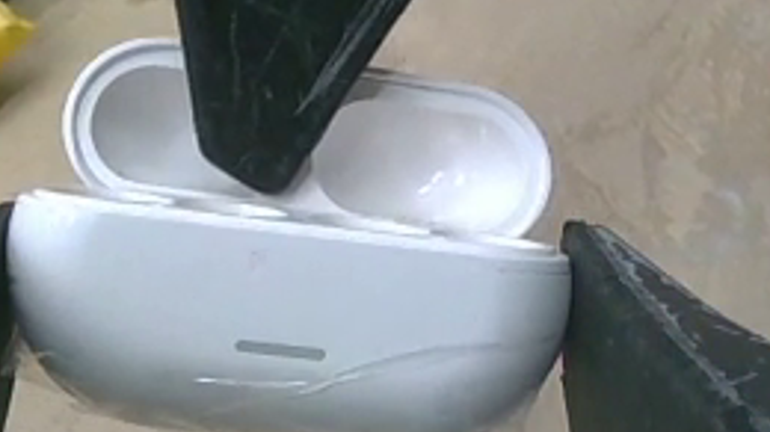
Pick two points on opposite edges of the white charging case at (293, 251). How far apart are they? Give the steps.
True size ≈ 6.3 cm
Edge pixels: (14, 213), (566, 289)
Size in the image = √((566 - 14)² + (289 - 213)²) = 557 px
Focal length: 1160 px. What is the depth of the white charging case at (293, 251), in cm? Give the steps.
Depth = focal length · true size / size in the image = 1160 · 6.3 / 557 = 13.1 cm
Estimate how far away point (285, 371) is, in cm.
12.7
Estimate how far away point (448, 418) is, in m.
0.128
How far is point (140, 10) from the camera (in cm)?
53.7
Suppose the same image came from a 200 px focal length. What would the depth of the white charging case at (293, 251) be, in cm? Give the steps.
Depth = focal length · true size / size in the image = 200 · 6.3 / 557 = 2.3 cm
